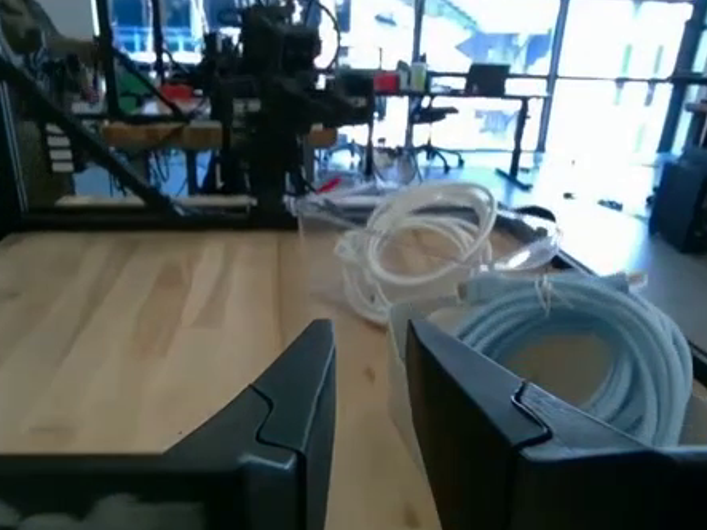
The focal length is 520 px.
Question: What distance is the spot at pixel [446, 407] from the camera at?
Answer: Around 3.5in.

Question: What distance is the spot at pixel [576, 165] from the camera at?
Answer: Around 170.4in.

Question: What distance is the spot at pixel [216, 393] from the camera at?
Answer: Around 15.7in.

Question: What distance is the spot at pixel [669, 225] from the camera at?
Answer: Around 126.2in.

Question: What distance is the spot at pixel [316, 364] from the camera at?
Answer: Around 3.3in.

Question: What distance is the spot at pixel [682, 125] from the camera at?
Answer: Around 161.0in.

